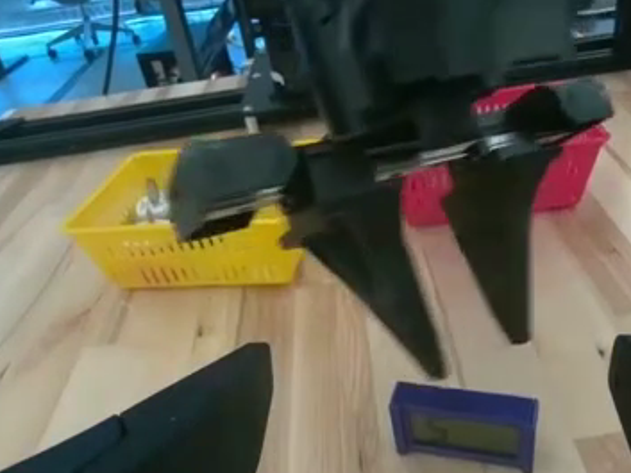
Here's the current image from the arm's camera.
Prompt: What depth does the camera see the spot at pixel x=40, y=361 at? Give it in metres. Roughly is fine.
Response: 0.37 m

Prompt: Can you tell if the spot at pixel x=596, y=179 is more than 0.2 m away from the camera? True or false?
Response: True

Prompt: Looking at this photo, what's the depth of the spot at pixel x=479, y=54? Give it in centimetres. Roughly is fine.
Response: 16 cm

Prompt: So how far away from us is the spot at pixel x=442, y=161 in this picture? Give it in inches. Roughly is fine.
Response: 9 in

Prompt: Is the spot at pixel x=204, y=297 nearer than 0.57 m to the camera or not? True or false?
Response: True

